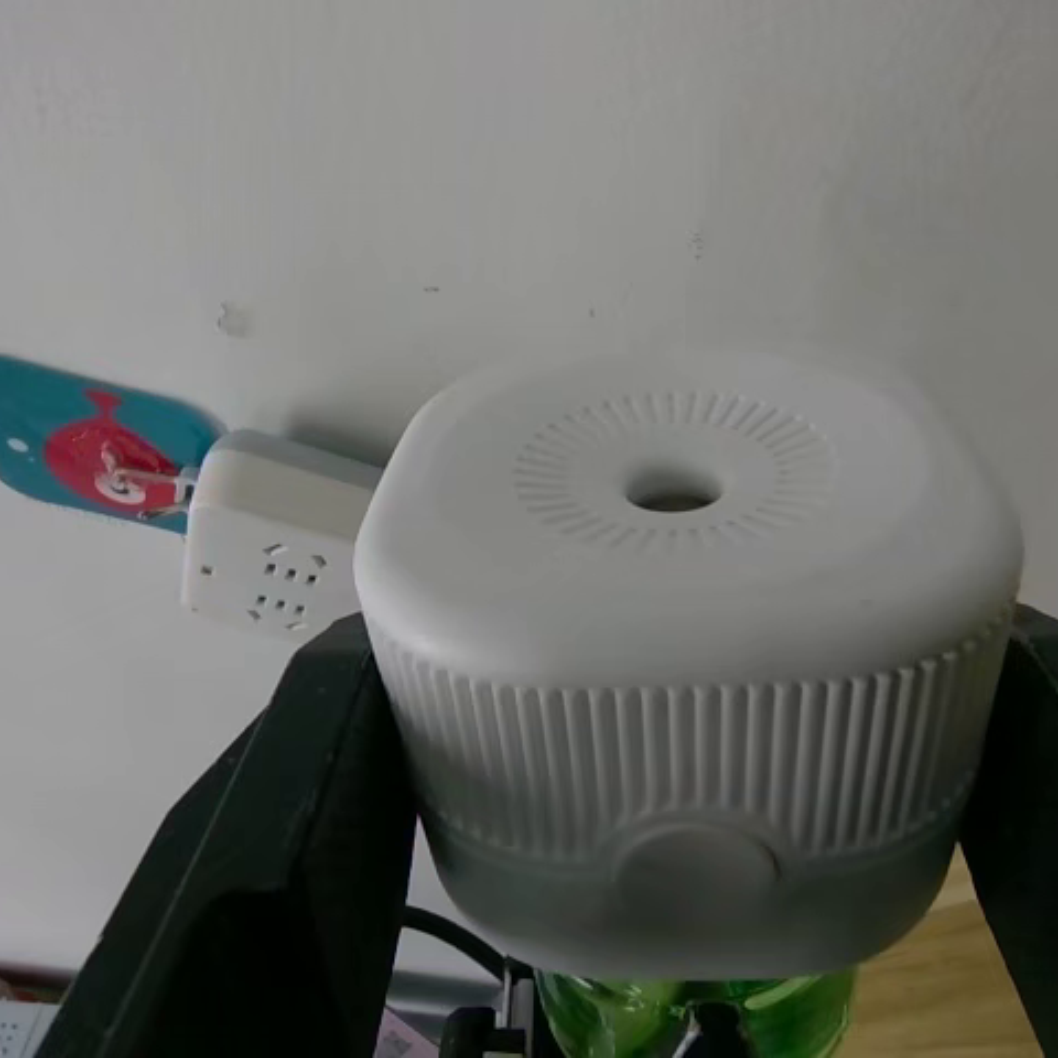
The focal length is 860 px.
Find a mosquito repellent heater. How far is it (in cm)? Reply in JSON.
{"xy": [686, 664], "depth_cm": 6.1}
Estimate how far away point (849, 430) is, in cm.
8.0
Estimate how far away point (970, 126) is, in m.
0.18
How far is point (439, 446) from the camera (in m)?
0.09
